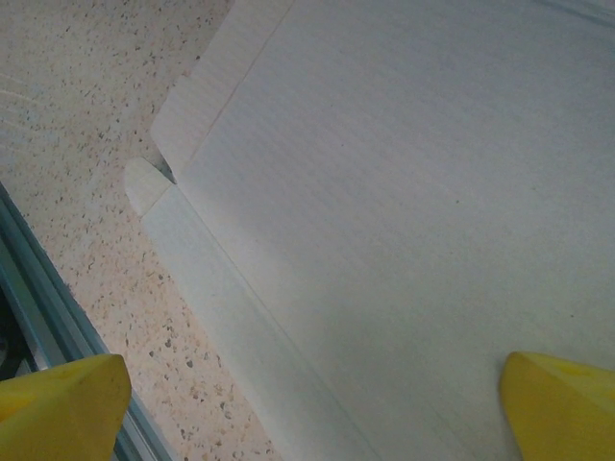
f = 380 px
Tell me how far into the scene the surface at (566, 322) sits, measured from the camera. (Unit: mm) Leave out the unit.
91
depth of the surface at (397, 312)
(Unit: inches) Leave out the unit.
4.5
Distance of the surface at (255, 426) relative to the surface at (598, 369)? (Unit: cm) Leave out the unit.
10.8
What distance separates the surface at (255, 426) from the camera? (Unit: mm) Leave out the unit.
136
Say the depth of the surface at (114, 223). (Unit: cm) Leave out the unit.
20.7
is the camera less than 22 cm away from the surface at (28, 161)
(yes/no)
No.
